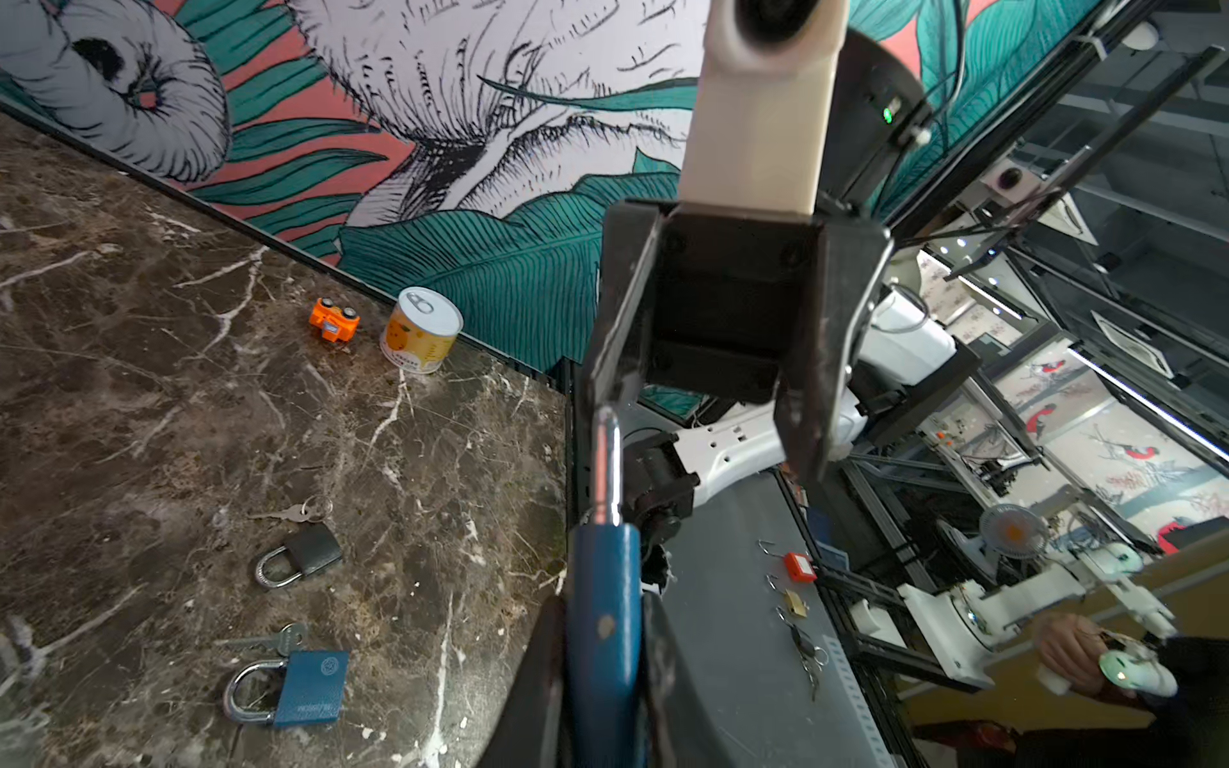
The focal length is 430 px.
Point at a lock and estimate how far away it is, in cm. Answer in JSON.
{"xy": [313, 550], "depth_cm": 32.0}
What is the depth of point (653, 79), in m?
0.506
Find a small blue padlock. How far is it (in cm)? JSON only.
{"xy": [313, 686], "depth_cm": 27.0}
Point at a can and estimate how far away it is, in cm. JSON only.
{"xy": [424, 324], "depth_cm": 48.0}
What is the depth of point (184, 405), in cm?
34.2
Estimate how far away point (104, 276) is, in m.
0.370
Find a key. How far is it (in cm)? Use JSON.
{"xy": [288, 641], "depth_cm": 28.8}
